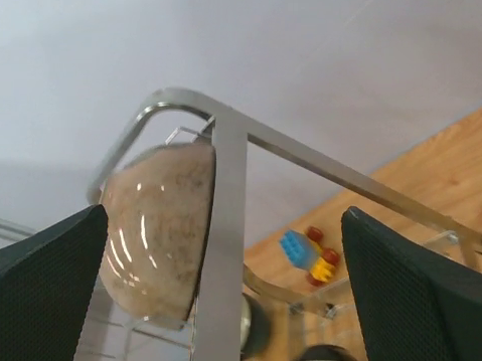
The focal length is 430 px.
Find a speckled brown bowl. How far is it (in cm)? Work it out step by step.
Location: (157, 195)
Edges: (141, 317), (164, 146)
Size in pixels = √((164 - 141)² + (317 - 146)²) = 173 px
Physical size ≈ 10.7 cm
Distance = focal length · physical size / size in pixels = 430 · 10.7 / 173 = 26.6 cm
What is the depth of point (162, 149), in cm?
28.9
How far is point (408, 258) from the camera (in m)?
0.095
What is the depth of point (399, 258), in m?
0.095
